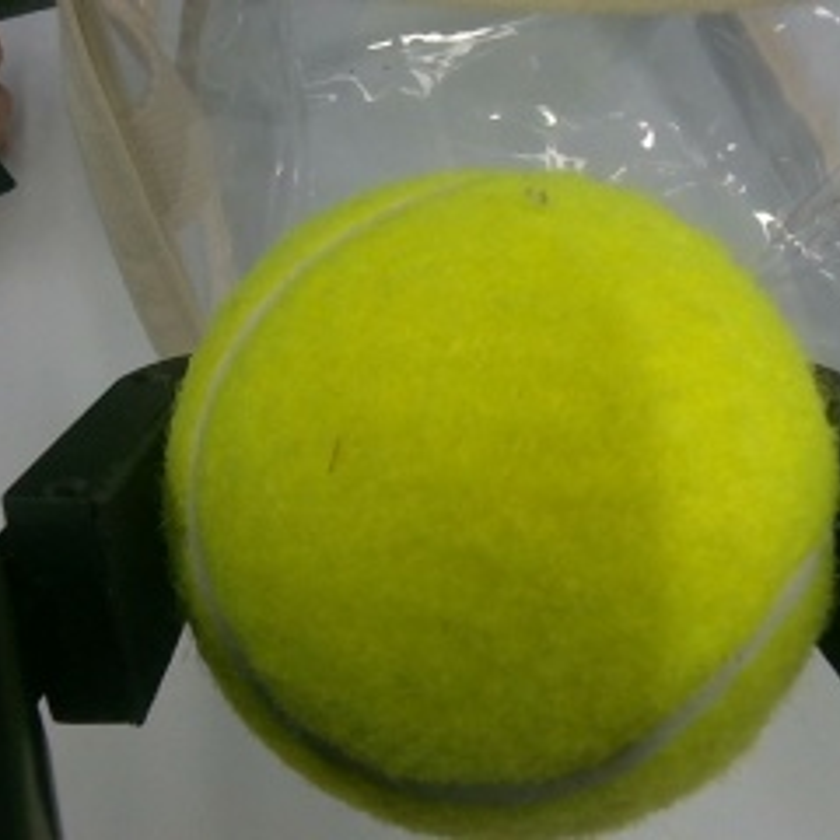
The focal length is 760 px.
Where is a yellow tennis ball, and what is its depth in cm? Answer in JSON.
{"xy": [502, 488], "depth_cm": 6.7}
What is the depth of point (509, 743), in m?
0.07
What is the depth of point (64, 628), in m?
0.07
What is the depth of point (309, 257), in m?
0.08
